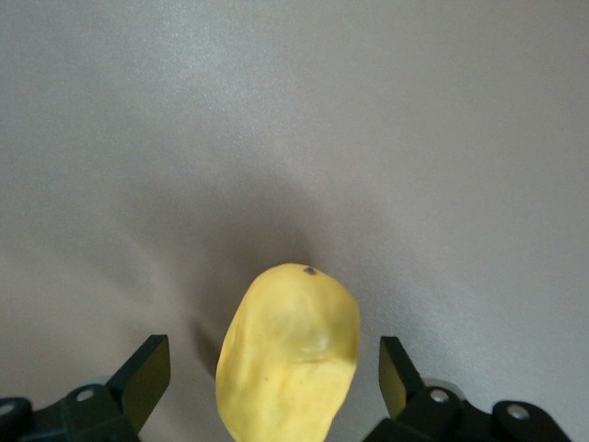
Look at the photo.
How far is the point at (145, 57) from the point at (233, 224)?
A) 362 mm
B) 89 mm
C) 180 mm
B) 89 mm
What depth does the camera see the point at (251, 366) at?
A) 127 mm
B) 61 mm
A) 127 mm
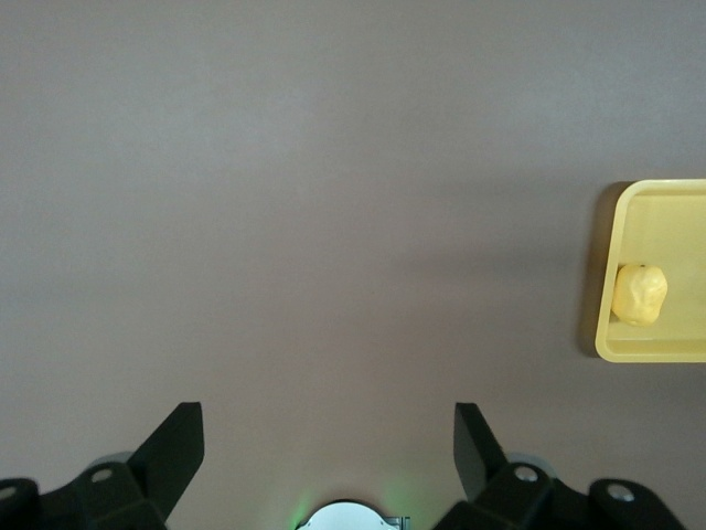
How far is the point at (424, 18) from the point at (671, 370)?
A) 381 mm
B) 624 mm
B) 624 mm
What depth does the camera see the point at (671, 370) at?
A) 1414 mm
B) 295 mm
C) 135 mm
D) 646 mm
D) 646 mm
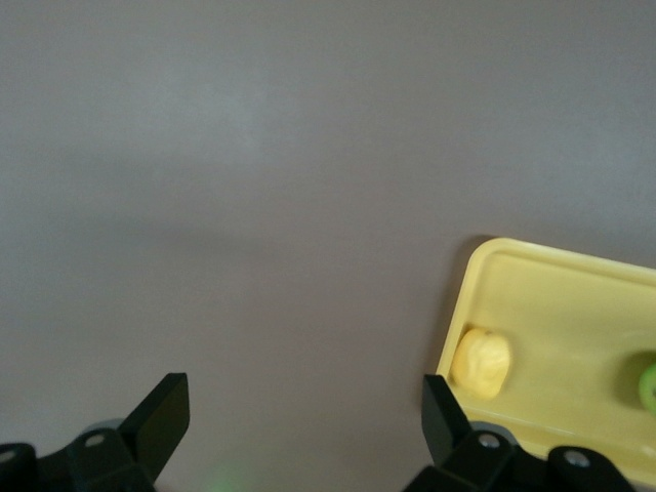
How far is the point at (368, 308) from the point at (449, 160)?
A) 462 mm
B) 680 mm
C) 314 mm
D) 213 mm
D) 213 mm
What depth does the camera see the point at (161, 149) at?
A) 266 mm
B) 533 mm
B) 533 mm
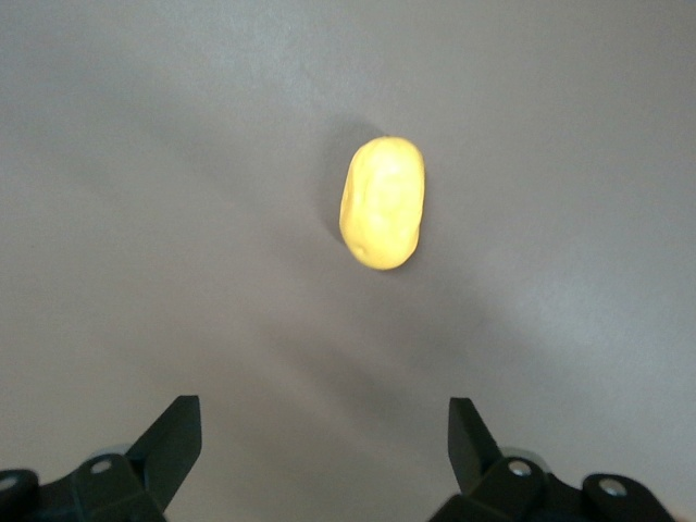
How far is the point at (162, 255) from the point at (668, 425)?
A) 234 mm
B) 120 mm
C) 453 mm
C) 453 mm
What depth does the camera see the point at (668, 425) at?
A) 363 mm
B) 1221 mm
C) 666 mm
A) 363 mm
